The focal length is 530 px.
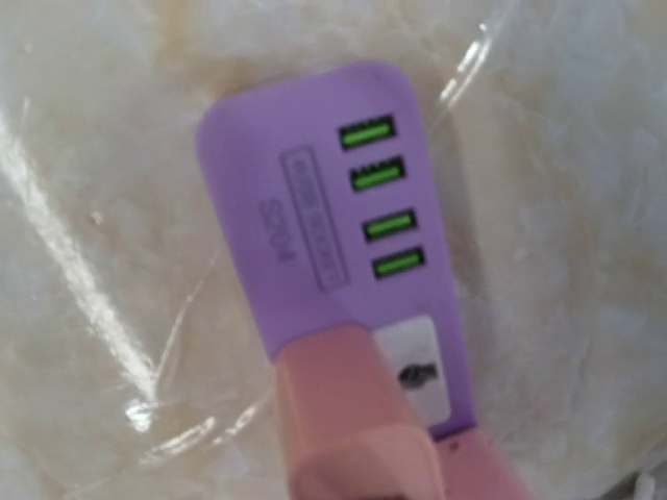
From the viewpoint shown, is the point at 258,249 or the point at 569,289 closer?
the point at 258,249

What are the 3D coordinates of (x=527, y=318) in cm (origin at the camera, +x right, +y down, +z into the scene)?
(6.7, 2.3, 17.1)

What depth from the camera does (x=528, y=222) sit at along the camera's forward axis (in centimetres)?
16.0

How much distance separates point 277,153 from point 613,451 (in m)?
0.194

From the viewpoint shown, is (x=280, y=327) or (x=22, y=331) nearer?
(x=280, y=327)

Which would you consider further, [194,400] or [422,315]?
[194,400]

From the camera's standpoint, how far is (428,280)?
0.412 ft

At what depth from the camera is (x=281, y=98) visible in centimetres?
10.9

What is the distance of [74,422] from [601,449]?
0.666 ft

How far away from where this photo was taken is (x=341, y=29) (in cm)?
13.2

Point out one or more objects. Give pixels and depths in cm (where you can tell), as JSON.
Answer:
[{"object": "pink plug", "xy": [354, 427]}, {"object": "purple power strip", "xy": [303, 208], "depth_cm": 11.4}, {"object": "white socket panel", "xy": [412, 359]}]

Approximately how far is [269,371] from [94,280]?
58 mm

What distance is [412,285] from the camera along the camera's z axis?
125mm

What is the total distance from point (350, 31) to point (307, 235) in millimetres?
57

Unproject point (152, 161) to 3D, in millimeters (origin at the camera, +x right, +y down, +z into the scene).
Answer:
(-46, -23, 134)

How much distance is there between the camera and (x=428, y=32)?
0.446ft

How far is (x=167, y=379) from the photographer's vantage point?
0.155 m

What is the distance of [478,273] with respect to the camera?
162mm
